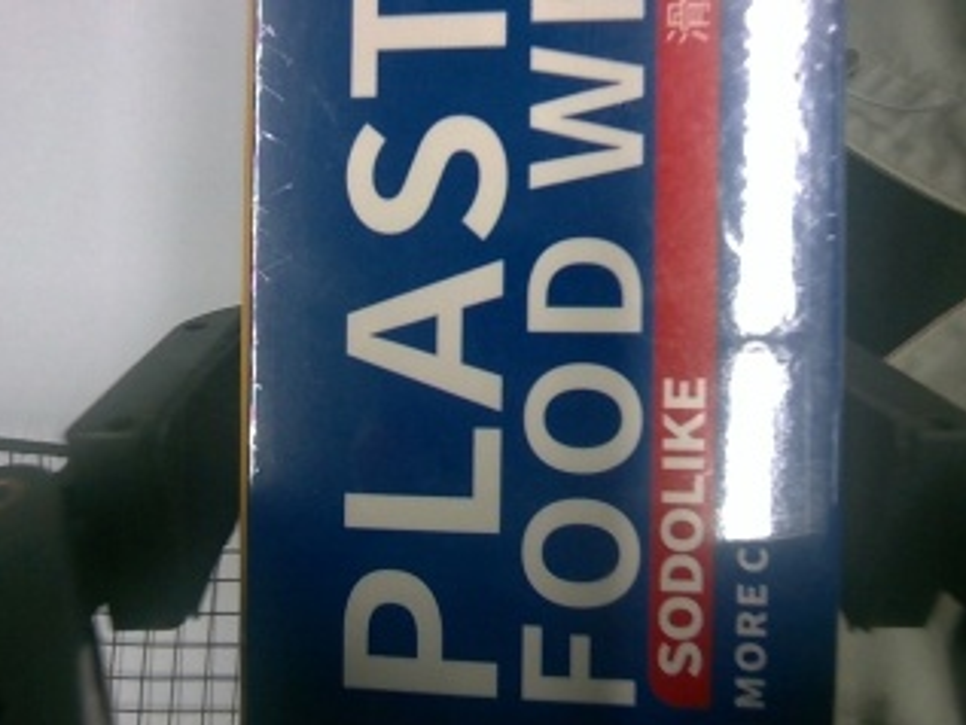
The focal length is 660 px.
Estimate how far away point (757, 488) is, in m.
0.070
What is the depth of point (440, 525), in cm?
7.3
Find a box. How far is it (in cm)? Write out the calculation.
Position in the image: (550, 190)
Endpoints: (251, 365), (839, 365)
Size in pixels = 839 - 251 = 588 px
Physical size ≈ 6.4 cm
Depth = focal length × physical size / size in pixels = 660 × 6.4 / 588 = 7.2 cm
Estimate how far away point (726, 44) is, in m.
0.069
